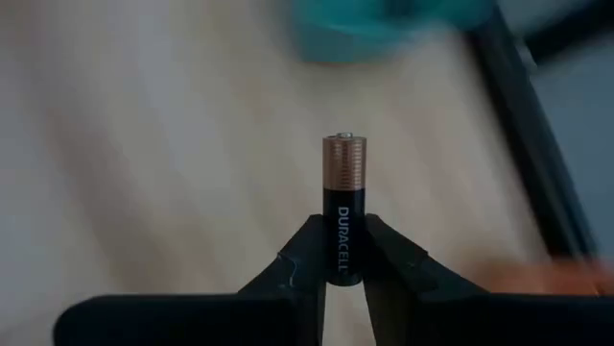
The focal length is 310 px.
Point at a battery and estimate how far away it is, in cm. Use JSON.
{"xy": [343, 154], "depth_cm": 9.4}
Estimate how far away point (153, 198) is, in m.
0.175
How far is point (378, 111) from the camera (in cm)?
21.1
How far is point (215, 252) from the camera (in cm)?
18.1
